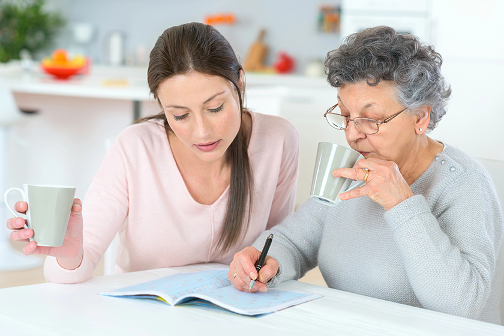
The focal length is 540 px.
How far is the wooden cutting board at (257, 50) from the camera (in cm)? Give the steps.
Endpoints: (261, 29), (255, 71)
Physical size ≈ 40.4 cm
Size in the image = √((261 - 255)² + (71 - 29)²) = 42 px
Depth = focal length × physical size / size in the image = 540 × 40.4 / 42 = 519.4 cm
